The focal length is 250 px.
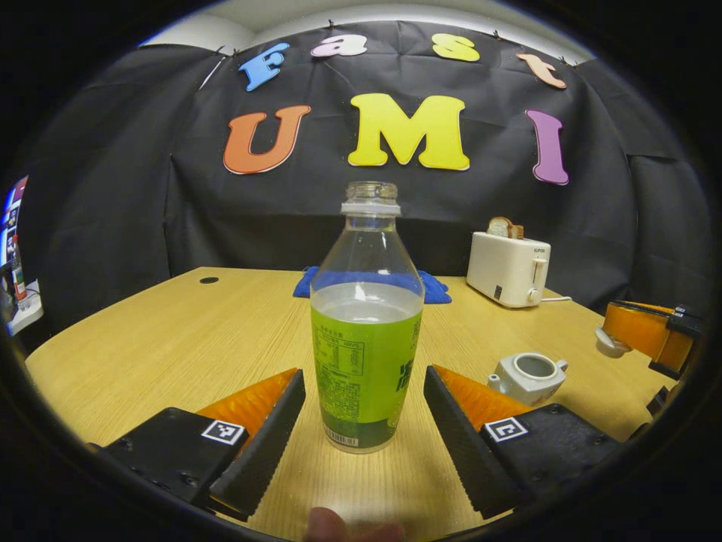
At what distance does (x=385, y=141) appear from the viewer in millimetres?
544

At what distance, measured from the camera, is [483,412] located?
0.267ft

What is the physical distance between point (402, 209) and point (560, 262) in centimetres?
54.1

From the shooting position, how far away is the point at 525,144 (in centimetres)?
49.2

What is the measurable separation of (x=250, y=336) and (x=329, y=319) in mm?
249

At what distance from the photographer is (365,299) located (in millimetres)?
105

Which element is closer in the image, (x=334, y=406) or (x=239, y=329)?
(x=334, y=406)

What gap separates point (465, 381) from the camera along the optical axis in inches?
4.48

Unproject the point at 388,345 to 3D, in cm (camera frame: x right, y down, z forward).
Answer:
(1.3, 4.0, 10.6)

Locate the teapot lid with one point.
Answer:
[608, 343]

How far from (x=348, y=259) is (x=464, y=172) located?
597 mm

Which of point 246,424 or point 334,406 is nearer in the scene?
point 246,424

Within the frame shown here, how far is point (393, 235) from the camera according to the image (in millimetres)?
115

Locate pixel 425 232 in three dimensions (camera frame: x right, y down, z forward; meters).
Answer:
(0.168, -0.113, 0.597)

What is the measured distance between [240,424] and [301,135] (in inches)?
28.35

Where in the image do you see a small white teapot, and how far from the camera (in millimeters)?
(529,376), 137 millimeters

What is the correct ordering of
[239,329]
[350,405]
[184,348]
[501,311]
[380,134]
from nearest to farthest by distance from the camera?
[350,405] → [184,348] → [239,329] → [501,311] → [380,134]

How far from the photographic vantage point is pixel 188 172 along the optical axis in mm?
575

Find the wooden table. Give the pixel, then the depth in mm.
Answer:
(181, 339), 255 mm

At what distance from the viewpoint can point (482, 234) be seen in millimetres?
510

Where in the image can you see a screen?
(7, 248)
